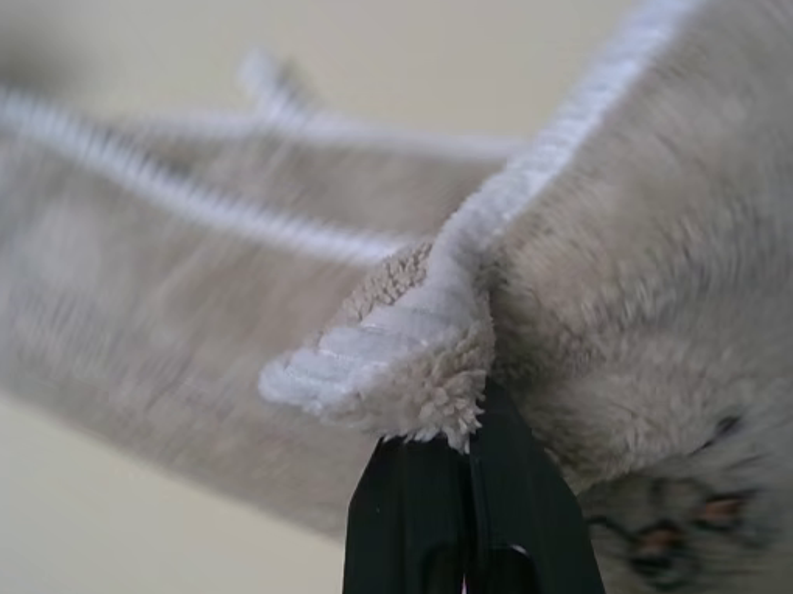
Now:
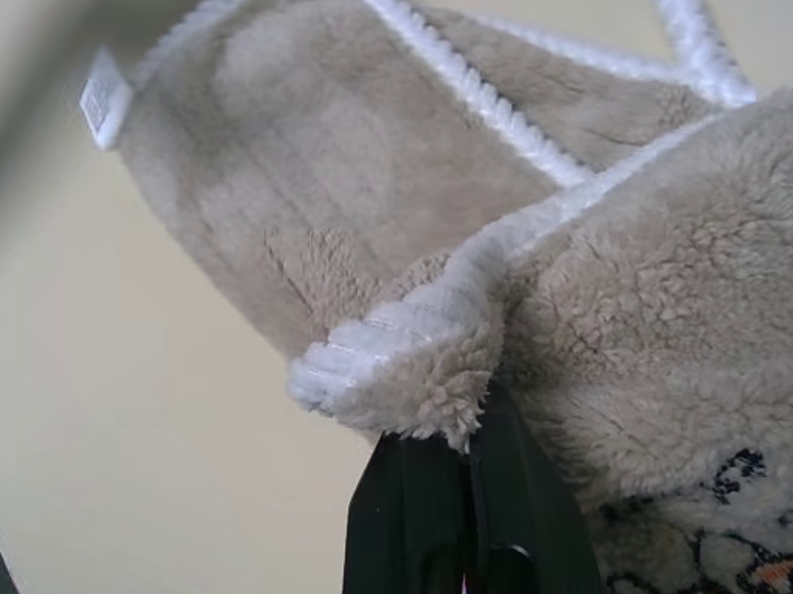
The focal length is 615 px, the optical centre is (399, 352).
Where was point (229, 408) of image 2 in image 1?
[32, 472]
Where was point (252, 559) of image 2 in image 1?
[77, 593]
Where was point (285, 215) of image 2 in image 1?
[28, 294]
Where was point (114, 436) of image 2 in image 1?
out of view
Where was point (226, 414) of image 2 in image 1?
[30, 478]
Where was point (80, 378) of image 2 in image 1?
out of view
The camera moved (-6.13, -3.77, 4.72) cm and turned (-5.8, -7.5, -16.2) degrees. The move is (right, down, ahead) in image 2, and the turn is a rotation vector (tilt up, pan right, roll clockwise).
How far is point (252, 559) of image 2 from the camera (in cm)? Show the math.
Same point in image 1: (77, 593)
Lens distortion: small
Corrected for the turn = (77, 593) rotated by (5.8, 7.5, 16.2) degrees = (139, 433)
Shift in y = 433 − 559 = -126 px
Pixels from centre = 433 − 352 = 81 px
Depth = (focal length × move down − pixels from centre × move ahead) / shift = (615 × (-3.77) − 81 × 4.72) / (-126) = (-2318.55 − 382.32) / (-126) = -2700.87 / (-126) = 21.4 cm
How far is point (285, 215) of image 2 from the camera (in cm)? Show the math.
Same point in image 1: (28, 294)
Lens distortion: small
Corrected for the turn = (28, 294) rotated by (5.8, 7.5, 16.2) degrees = (160, 150)
Shift in x = 160 − 285 = -125 px
Pixels from centre = 160 − 399 = -239 px
Depth = (focal length × move right − pixels from centre × move ahead) / shift = (615 × (-6.13) − (-239) × 4.72) / (-125) = (-3769.95 − (-1128.08)) / (-125) = -2641.87 / (-125) = 21.1 cm
